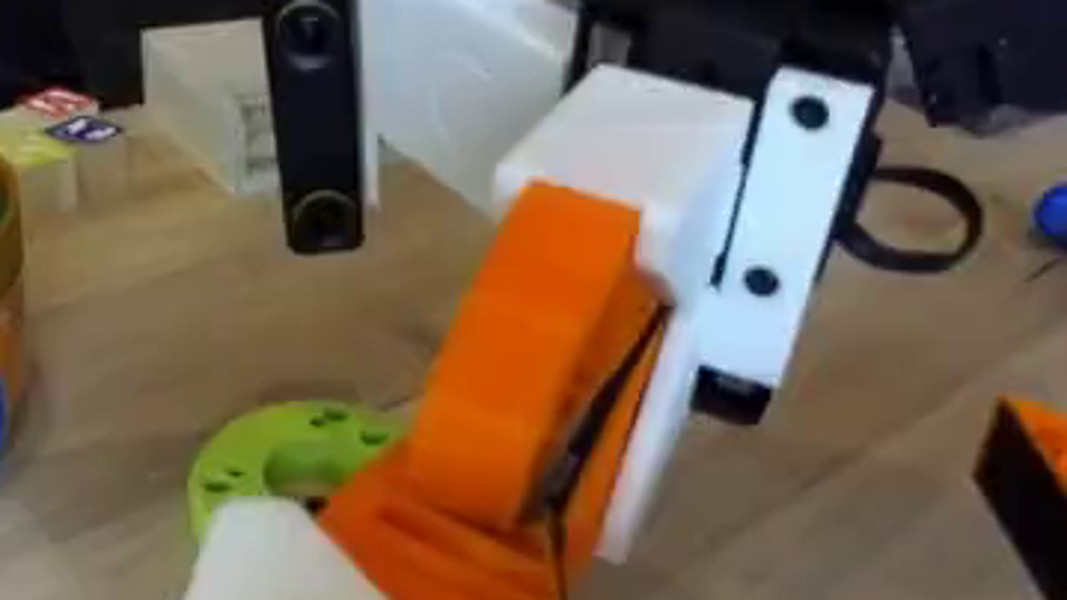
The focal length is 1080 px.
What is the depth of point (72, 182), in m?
0.563
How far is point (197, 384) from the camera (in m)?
0.465
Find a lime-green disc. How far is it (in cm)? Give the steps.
Location: (289, 461)
Edge pixels: (186, 487), (401, 415)
Apparent size = √((401 − 186)² + (487 − 415)²) = 227 px
True size ≈ 8.8 cm
Distance from the camera = focal length × true size / apparent size = 1080 × 8.8 / 227 = 41.9 cm
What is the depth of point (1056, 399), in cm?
53.7
